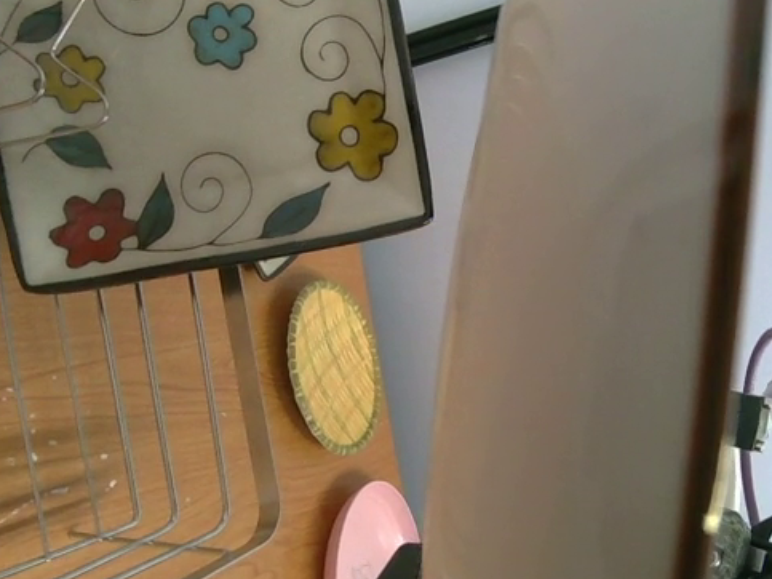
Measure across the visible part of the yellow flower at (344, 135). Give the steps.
True size ≈ 4.5 cm
Edges: (312, 135), (397, 135)
Size in the image = 397 - 312 = 85 px
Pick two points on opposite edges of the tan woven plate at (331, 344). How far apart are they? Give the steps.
True size ≈ 17.5 cm
Edges: (319, 282), (348, 452)
Size in the image = sqrt((348 - 319)^2 + (452 - 282)^2) = 172 px
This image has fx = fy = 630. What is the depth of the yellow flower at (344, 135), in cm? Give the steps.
Distance = focal length * true size / size in the image = 630 * 4.5 / 85 = 33.4 cm
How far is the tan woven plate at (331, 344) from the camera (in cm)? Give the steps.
Distance = focal length * true size / size in the image = 630 * 17.5 / 172 = 64.1 cm
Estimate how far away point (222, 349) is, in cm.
50.0
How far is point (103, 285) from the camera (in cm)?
31.2
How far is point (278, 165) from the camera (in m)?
0.327
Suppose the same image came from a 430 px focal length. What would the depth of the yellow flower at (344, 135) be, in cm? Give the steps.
Distance = focal length * true size / size in the image = 430 * 4.5 / 85 = 22.8 cm
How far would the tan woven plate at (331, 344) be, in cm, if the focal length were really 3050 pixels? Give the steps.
Distance = focal length * true size / size in the image = 3050 * 17.5 / 172 = 310.3 cm
